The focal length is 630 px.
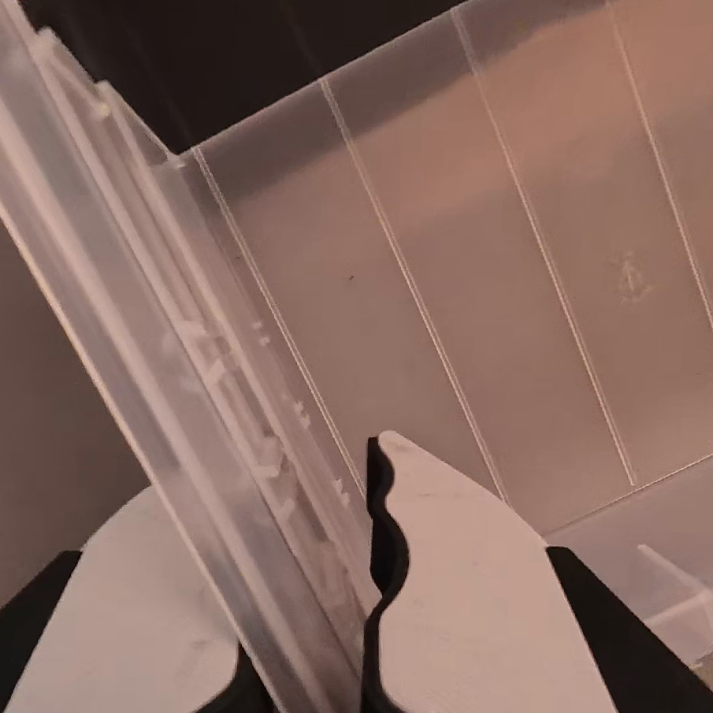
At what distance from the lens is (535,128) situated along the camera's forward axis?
175 mm

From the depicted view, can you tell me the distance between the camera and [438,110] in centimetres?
17.2

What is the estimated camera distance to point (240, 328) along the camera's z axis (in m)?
0.146

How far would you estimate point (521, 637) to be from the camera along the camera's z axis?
0.246ft

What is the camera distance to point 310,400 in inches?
6.68

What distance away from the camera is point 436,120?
17.2 cm

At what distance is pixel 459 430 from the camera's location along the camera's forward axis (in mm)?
174

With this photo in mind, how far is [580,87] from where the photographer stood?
6.90 inches

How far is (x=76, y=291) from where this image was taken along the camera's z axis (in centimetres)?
7.4
